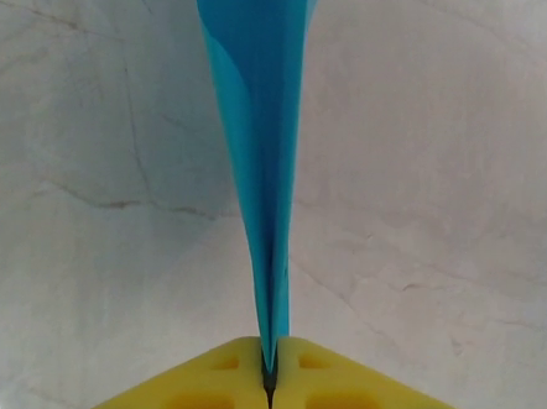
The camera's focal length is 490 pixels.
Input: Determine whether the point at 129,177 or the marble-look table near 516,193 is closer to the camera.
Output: It looks like the point at 129,177 is nearer.
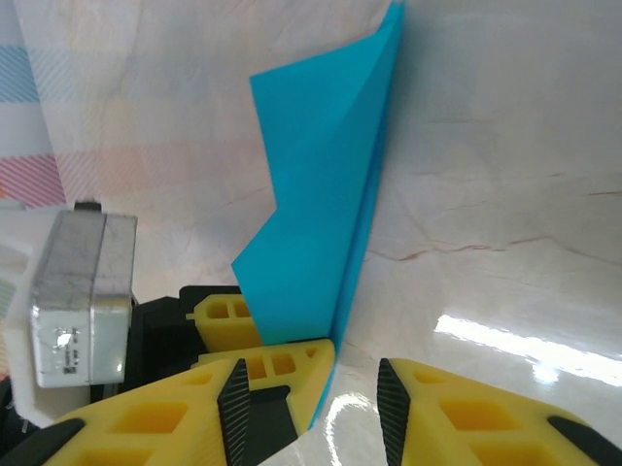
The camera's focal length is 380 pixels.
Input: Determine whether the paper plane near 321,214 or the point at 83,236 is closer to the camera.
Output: It looks like the point at 83,236 is nearer.
